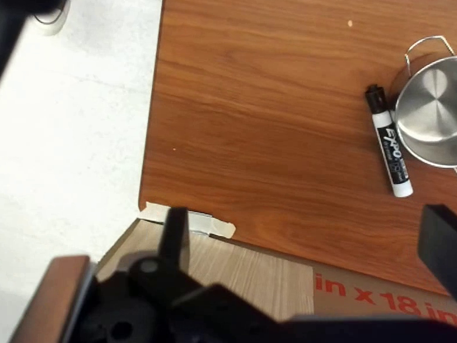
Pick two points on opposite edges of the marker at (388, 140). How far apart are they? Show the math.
True span ≈ 12.4 cm
Endpoints: (372, 85), (405, 197)
Span in the image = √((405 - 372)² + (197 - 85)²) = 117 px
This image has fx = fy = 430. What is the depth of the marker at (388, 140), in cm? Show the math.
Depth = focal length × true span / span in the image = 430 × 12.4 / 117 = 45.6 cm
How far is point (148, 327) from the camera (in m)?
0.107
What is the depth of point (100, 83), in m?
1.425
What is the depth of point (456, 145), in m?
0.426
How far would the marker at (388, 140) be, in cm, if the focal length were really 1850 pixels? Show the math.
Depth = focal length × true span / span in the image = 1850 × 12.4 / 117 = 196.1 cm
